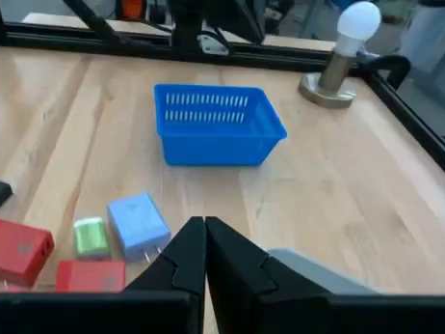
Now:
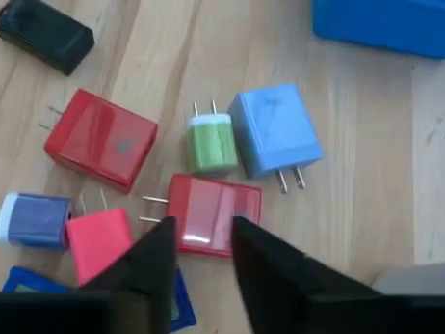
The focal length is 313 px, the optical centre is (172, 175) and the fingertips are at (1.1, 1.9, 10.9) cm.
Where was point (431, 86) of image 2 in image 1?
[254, 181]
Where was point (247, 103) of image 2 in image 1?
[113, 209]
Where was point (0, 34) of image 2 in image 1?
out of view
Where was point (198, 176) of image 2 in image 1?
[79, 259]
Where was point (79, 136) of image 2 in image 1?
out of view
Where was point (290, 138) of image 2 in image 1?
[143, 224]
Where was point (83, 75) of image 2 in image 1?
[3, 214]
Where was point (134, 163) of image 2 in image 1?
[31, 259]
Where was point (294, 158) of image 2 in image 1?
[148, 236]
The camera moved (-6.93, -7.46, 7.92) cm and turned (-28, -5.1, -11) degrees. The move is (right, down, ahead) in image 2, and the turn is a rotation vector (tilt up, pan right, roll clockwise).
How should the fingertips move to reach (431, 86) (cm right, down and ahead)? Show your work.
In image 1: (254, 181)
Lens distortion: small
With the camera's turn undone = (254, 181) rotated by (28, 5.1, 11) degrees = (309, 37)
Parallax in x = 309 − 431 = -122 px
Pixels from centre = 309 − 172 = 137 px
Depth = (focal length × move right − pixels from centre × move ahead) / parallax = (313 × (-6.93) − 137 × 7.92) / (-122) = (-2169.09 − 1085.04) / (-122) = -3254.13 / (-122) = 26.7 cm
Right of the camera ≈ 22.4 cm
Down from the camera ≈ -7.7 cm
From the fingertips = (right, down, depth) − fingertips = (22.4, -7.7, 26.7) − (1.1, 1.9, 10.9) = (21.3, -9.6, 15.8) cm
Between the fingers? no
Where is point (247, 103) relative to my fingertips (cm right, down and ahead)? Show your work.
In image 1: (113, 209)
Lens distortion: small
With the camera's turn undone = (113, 209) rotated by (28, 5.1, 11) degrees = (148, 41)
Parallax in x = 148 − 247 = -99 px
Pixels from centre = 148 − 172 = -24 px
Depth = (focal length × move right − pixels from centre × move ahead) / parallax = (313 × (-6.93) − (-24) × 7.92) / (-99) = (-2169.09 − (-190.08)) / (-99) = -1979.01 / (-99) = 20.0 cm
Right of the camera = (x − centre x) × depth / focal length = (247 − 172) × 20.0 / 313 = 4.8 cm
Down from the camera = (y − centre y) × depth / focal length = (103 − 175) × 20.0 / 313 = -4.6 cm
From the fingertips = (right, down, depth) − fingertips = (4.8, -4.6, 20.0) − (1.1, 1.9, 10.9) = (3.7, -6.5, 9.1) cm
Between the fingers? no
